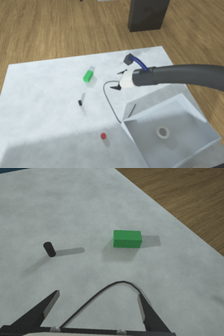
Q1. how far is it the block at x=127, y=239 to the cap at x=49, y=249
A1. 5.9 inches

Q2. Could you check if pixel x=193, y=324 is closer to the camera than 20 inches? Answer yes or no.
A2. yes

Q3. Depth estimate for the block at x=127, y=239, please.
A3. 11.2 inches

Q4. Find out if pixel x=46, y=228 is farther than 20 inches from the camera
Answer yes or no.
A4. no

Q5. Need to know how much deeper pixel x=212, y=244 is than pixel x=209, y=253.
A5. 37.5 inches

